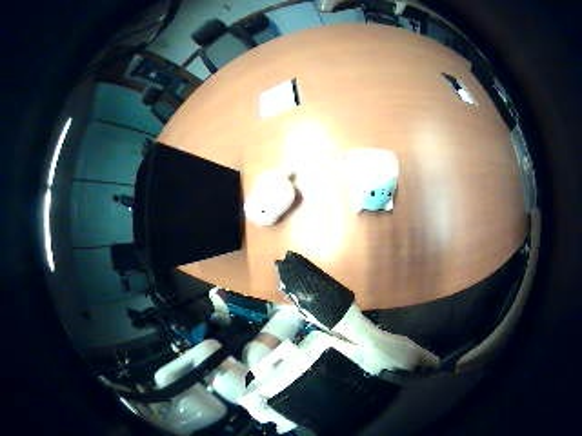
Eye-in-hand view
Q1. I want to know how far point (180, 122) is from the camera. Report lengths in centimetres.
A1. ~75.9 centimeters

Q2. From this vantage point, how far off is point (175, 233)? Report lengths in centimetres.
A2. ~24.4 centimeters

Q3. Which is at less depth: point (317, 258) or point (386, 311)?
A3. Point (317, 258)

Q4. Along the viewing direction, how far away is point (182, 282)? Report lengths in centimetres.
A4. ~210.6 centimeters

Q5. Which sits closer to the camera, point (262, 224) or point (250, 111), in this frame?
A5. Point (262, 224)

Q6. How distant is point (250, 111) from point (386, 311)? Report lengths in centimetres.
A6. ~159.8 centimeters

